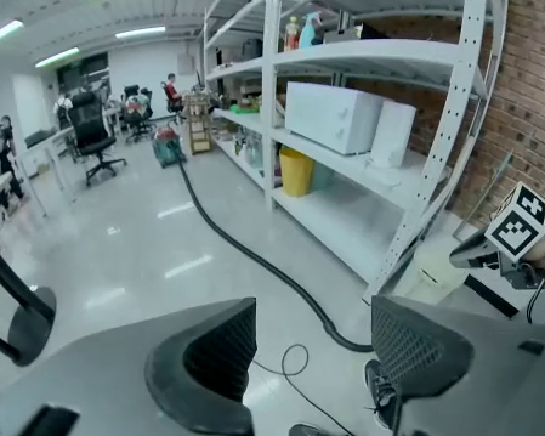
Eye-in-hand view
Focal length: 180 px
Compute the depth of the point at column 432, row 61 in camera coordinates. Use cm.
26 centimetres

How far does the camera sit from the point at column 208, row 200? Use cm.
163 centimetres

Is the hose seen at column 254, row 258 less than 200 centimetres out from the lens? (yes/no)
Yes

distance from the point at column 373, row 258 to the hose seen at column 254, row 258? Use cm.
66 centimetres

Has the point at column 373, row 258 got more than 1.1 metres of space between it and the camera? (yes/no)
No

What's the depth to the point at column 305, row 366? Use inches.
25 inches

